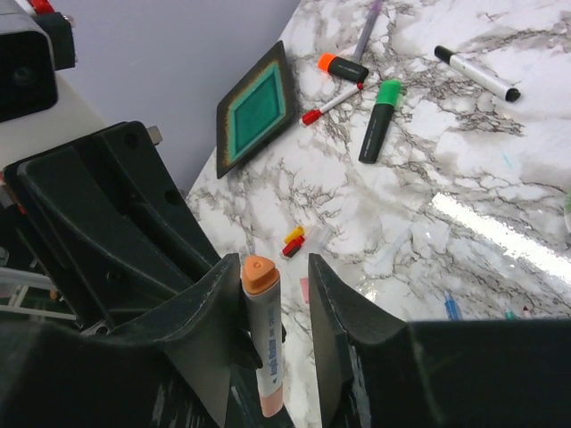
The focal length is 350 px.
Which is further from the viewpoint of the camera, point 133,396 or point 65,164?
point 65,164

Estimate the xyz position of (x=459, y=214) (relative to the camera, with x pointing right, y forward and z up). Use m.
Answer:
(0.162, 0.329, 0.001)

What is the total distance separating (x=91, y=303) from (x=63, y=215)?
6.0 centimetres

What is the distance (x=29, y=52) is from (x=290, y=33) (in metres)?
0.632

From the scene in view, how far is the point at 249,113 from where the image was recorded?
0.682 m

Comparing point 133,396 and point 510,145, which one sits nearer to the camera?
point 133,396

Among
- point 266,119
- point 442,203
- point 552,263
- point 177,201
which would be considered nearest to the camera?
point 177,201

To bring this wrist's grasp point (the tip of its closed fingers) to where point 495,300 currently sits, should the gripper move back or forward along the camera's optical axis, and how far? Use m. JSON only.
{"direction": "forward", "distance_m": 0.136}

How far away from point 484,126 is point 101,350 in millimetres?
380

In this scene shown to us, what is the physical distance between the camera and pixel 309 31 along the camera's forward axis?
637 mm

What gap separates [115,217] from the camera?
14.8 centimetres

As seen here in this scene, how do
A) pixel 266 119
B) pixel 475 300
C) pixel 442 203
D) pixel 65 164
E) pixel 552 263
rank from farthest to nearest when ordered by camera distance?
pixel 266 119 > pixel 442 203 > pixel 475 300 > pixel 552 263 > pixel 65 164

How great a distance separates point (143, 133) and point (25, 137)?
0.048 meters

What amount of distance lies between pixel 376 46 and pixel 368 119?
11.9 centimetres

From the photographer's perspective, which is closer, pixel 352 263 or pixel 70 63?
pixel 70 63

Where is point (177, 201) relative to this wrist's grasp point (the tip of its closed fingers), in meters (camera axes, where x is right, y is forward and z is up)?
(-0.047, 0.018, 0.026)

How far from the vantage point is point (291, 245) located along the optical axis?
47.0cm

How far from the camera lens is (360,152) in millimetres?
431

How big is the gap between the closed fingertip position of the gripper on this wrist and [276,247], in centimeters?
36.2

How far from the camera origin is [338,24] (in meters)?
0.575

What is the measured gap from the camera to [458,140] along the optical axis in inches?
13.96

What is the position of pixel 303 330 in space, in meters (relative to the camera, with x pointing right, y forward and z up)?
(0.019, 0.422, -0.138)

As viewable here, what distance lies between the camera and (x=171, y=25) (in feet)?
2.142

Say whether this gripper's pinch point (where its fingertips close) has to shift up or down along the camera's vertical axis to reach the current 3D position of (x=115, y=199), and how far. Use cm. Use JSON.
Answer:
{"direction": "up", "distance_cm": 2.7}

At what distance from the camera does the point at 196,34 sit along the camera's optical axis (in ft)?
2.223

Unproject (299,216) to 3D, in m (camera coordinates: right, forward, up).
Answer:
(0.016, 0.495, 0.000)

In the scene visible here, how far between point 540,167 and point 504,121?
59 mm
